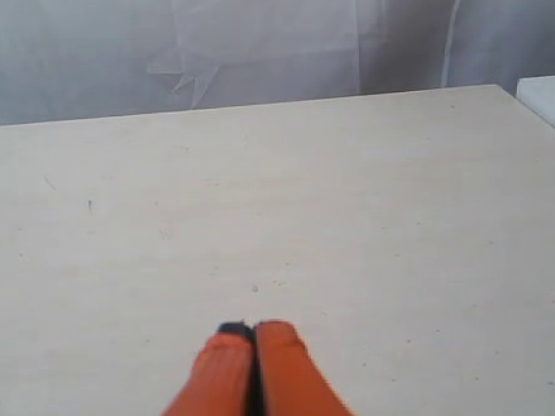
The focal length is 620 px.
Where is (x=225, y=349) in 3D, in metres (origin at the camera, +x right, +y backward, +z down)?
(-0.009, -0.102, 0.023)

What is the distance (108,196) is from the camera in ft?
1.75

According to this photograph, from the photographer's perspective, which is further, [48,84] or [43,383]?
[48,84]

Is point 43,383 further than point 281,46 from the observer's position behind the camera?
No

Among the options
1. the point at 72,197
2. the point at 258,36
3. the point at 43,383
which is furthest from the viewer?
the point at 258,36

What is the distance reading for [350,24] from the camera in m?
0.76

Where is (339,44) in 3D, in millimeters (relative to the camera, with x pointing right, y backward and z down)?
(76, -771, -201)

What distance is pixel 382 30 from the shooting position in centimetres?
76.6

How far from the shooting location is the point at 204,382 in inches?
3.59

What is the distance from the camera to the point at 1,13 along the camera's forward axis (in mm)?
709

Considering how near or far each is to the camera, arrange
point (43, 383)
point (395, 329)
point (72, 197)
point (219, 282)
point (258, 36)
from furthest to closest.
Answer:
1. point (258, 36)
2. point (72, 197)
3. point (219, 282)
4. point (395, 329)
5. point (43, 383)

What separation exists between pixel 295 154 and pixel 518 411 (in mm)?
319

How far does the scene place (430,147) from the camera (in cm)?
59.3

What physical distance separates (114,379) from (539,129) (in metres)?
0.47

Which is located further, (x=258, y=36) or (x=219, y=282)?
(x=258, y=36)

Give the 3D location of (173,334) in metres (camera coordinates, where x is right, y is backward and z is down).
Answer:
(-0.065, -0.389, 0.079)

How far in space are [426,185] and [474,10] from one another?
1.109 ft

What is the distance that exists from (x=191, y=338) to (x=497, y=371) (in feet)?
0.59

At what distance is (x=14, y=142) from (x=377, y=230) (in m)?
0.38

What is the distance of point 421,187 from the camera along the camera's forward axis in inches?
20.90

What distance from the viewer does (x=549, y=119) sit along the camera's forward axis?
0.63m

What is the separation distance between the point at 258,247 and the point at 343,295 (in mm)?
80

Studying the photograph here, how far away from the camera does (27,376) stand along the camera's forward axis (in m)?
0.36
